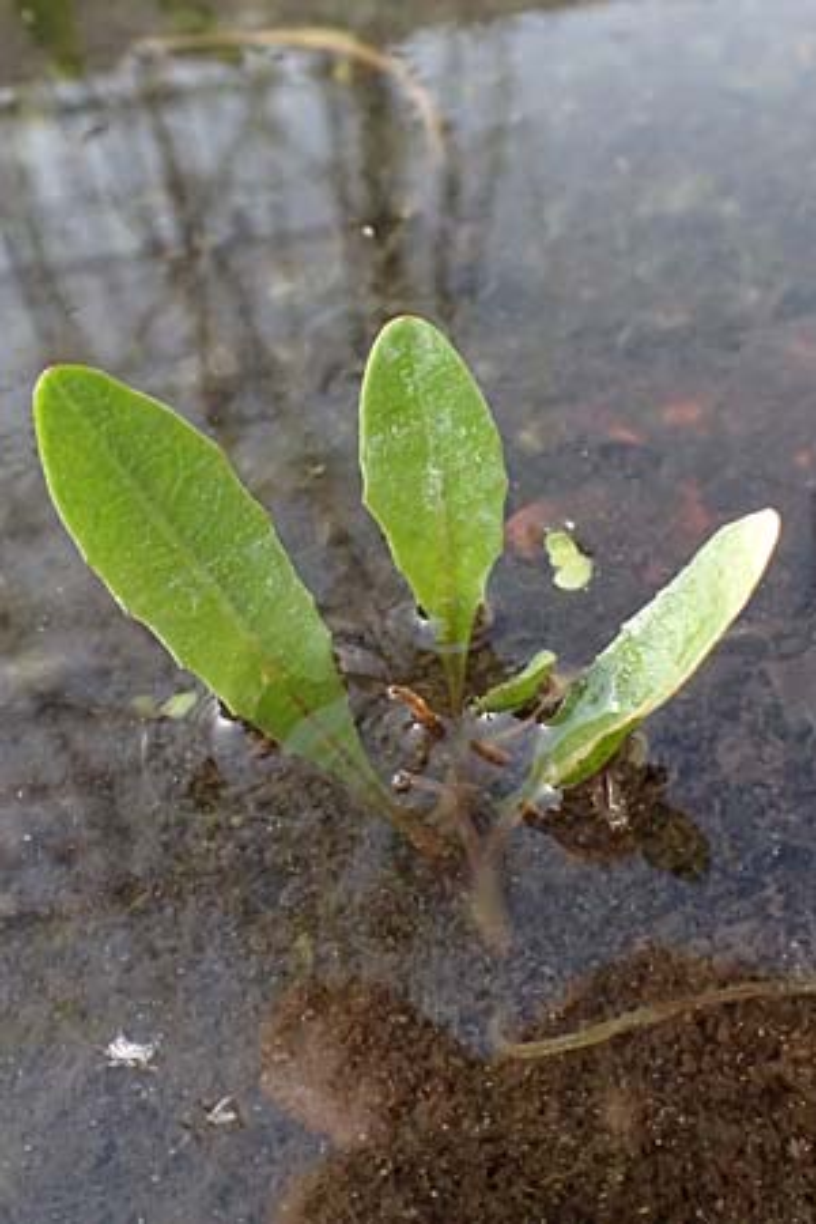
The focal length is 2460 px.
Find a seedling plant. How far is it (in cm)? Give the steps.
Position in the image: (439, 556)
Endpoints: (42, 447), (656, 708)
Size in pixels = sqrt((656 - 42)**2 + (708 - 447)**2) = 667 px
Real size ~ 7.6 cm
Depth = focal length * real size / size in pixels = 2460 * 7.6 / 667 = 28.0 cm
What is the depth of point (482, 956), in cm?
28.6
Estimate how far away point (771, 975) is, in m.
0.281
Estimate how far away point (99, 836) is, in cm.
30.2
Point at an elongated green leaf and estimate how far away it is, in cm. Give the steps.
Position in the image: (194, 561)
Endpoints: (53, 371), (374, 790)
Size in pixels = sqrt((374 - 53)**2 + (790 - 371)**2) = 528 px
Real size ~ 5.9 cm
Depth = focal length * real size / size in pixels = 2460 * 5.9 / 528 = 27.5 cm
